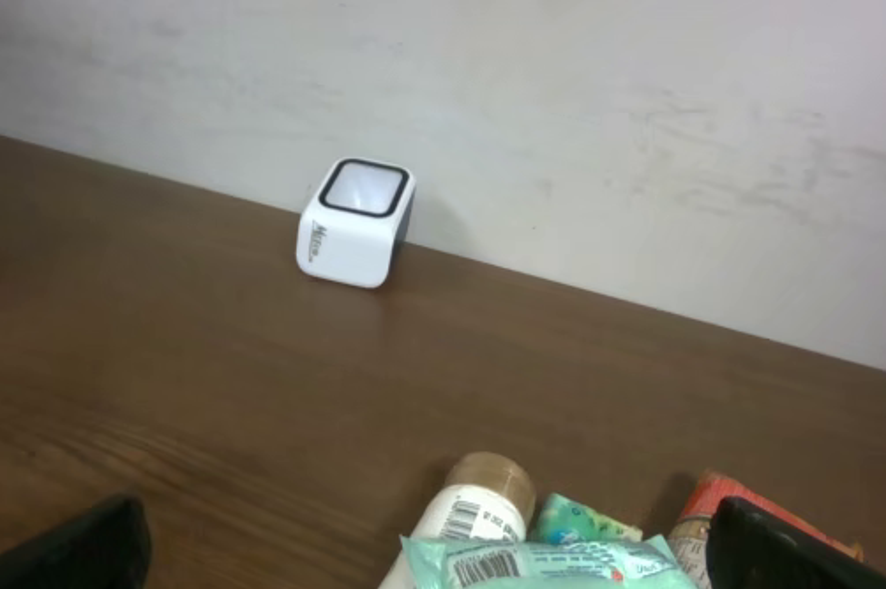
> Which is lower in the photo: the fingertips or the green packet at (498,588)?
the green packet at (498,588)
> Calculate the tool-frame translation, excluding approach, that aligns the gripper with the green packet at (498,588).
right by 2.6cm; down by 10.1cm
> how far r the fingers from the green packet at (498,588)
approx. 12.7cm
